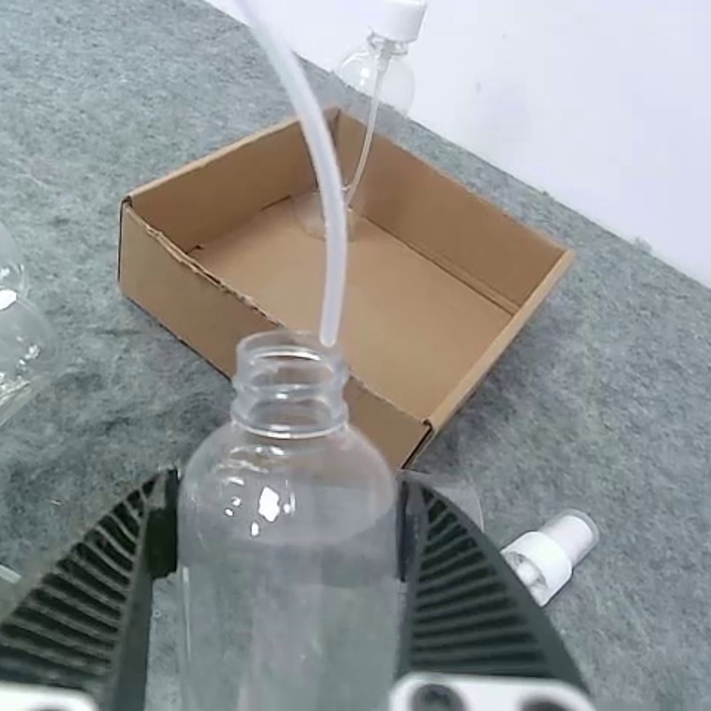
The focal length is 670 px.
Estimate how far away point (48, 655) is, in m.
0.081
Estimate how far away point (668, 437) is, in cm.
34.3
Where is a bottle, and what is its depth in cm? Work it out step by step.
Pixel: (286, 495)
Opposite edges: (178, 523), (396, 520)
Span in pixels = sqrt((396 - 178)**2 + (523 - 520)**2) = 218 px
Real span ~ 4.0 cm
Distance = focal length * real span / span in pixels = 670 * 4.0 / 218 = 12.3 cm
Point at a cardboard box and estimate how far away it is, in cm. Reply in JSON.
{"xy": [448, 274], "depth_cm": 38.1}
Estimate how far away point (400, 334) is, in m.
0.342
